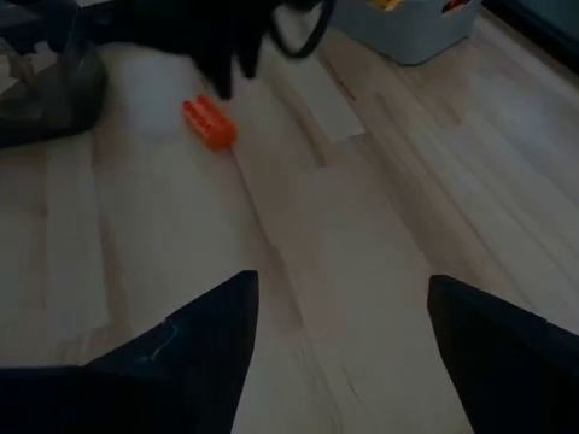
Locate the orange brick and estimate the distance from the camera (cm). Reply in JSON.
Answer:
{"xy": [209, 121], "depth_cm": 40.2}

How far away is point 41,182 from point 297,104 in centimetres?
27.6

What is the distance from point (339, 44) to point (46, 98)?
0.34 m

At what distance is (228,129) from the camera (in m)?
0.40

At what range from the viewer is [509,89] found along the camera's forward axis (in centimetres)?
41.6

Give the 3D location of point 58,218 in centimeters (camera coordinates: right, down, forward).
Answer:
(-21.5, 0.2, 37.5)

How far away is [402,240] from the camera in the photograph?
0.32 metres

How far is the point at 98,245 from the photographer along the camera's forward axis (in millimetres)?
353

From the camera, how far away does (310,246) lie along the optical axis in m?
0.33

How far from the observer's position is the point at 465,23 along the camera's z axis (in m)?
0.45

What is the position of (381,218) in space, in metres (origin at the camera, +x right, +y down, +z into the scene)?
(0.081, 0.002, 0.337)

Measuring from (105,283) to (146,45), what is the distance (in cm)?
19.3

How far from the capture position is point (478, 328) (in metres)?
0.08

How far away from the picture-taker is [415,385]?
258 mm

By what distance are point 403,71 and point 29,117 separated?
0.41m

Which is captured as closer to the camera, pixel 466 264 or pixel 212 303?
pixel 212 303

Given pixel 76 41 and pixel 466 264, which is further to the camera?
pixel 76 41

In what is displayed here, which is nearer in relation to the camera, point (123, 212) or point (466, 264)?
point (466, 264)
